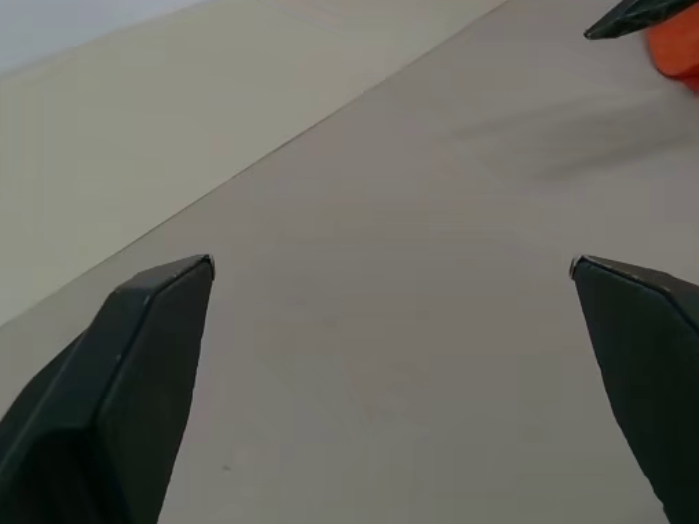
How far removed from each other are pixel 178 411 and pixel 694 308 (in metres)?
0.075

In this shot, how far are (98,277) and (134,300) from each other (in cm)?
26.8

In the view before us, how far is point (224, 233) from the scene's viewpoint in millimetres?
340

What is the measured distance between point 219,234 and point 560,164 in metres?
0.234

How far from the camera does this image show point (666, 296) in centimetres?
7.8

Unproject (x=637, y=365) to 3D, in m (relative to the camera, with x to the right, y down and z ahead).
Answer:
(0.044, 0.016, 0.084)

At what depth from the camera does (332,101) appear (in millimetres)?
479

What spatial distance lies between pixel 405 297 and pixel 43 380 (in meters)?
0.229

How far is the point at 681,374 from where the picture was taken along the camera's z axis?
0.073 meters

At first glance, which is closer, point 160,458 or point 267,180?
point 160,458

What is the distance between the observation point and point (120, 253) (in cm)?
33.3

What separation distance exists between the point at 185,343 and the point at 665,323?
7.1 cm

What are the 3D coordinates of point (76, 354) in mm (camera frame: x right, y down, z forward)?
(-34, 11, 67)

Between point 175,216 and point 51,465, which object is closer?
point 51,465

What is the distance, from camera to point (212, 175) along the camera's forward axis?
393 millimetres

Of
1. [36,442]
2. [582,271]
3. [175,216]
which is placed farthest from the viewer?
[175,216]

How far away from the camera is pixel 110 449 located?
0.060 meters

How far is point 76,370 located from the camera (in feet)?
0.211

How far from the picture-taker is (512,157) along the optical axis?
1.259ft

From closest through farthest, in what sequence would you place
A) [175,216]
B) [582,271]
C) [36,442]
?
1. [36,442]
2. [582,271]
3. [175,216]

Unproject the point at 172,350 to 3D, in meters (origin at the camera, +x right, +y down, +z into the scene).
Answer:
(-0.026, 0.013, 0.079)
